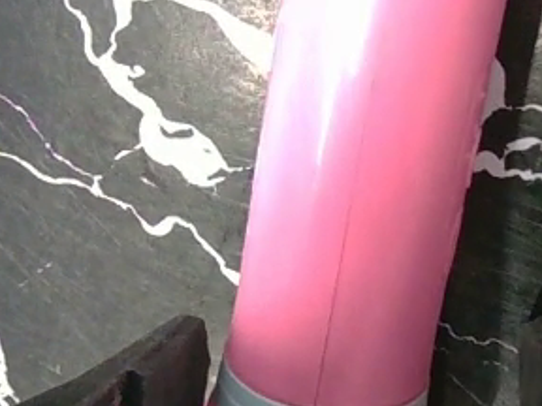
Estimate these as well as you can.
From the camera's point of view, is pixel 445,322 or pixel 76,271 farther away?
When pixel 76,271 and pixel 445,322 are compared by camera distance, the farther is pixel 76,271.
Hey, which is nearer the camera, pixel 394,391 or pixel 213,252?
In this photo, of pixel 394,391 and pixel 213,252, the one closer to the camera is pixel 394,391.
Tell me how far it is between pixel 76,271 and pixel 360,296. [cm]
Straight-line distance, pixel 76,271 to pixel 360,296: 8.9cm.
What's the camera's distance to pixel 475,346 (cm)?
The camera sees pixel 475,346 at a depth of 15.1cm.
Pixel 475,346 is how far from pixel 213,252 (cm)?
distance from pixel 213,252 to pixel 475,346 is roughly 5.7cm
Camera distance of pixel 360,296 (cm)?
Pixel 360,296 lies at roughly 12.3cm from the camera.
